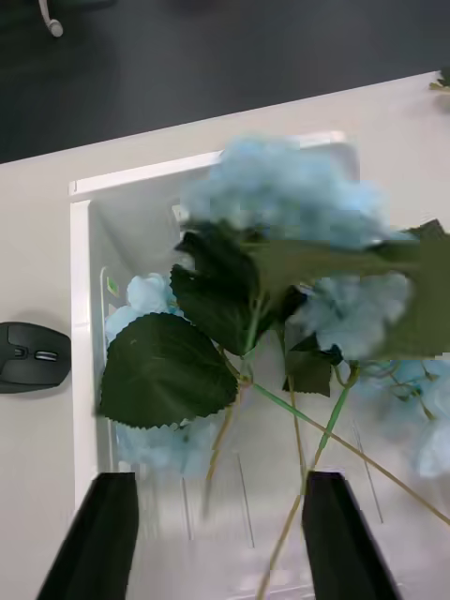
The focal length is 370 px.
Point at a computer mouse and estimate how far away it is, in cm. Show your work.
Pixel: (34, 356)
Endpoints: (35, 324), (35, 390)
Span in pixels = 390 - 324 = 66 px
Real span ≈ 6.5 cm
Depth = focal length × real span / span in pixels = 370 × 6.5 / 66 = 36.4 cm
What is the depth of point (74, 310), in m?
0.277
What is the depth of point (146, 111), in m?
1.548
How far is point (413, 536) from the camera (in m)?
0.293
